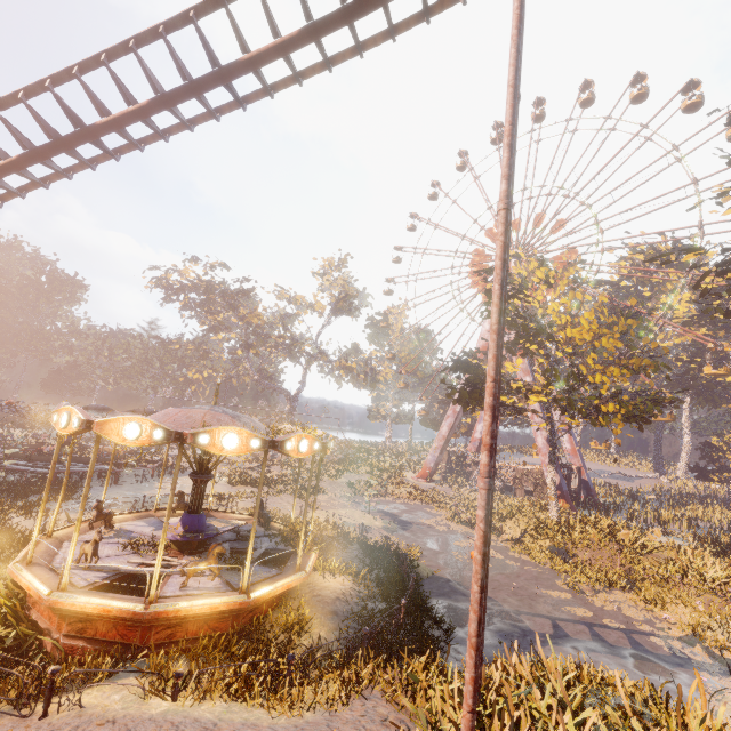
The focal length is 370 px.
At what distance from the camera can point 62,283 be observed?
223 ft

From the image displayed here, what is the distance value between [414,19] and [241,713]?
15620 mm

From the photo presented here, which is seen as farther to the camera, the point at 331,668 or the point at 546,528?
the point at 546,528

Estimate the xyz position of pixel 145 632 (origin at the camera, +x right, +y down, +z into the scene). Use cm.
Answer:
(-468, 568, 778)

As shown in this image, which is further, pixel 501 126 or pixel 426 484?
pixel 501 126

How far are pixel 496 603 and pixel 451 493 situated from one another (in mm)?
23369

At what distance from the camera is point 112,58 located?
31.7 feet

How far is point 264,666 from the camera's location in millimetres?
7613

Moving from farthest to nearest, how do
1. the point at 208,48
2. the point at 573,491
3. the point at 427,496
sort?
the point at 573,491, the point at 427,496, the point at 208,48

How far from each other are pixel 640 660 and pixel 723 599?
5.50 m

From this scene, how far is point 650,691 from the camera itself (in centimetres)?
694

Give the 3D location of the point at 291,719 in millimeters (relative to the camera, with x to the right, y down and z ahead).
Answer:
(-1247, 5984, 6188)

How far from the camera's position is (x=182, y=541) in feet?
35.4

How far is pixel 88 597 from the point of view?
7.51 meters

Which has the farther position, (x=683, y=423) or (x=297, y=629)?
(x=683, y=423)

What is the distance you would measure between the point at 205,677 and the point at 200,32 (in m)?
14.1

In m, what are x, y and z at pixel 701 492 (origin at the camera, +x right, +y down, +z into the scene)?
(45.18, 17.11, 49.09)

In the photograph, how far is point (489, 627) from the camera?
12.1 meters

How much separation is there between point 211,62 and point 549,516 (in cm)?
2860

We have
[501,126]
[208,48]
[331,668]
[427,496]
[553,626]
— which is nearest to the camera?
[331,668]

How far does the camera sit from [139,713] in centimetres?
588

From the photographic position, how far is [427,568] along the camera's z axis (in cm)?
1625

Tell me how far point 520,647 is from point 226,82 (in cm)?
1813
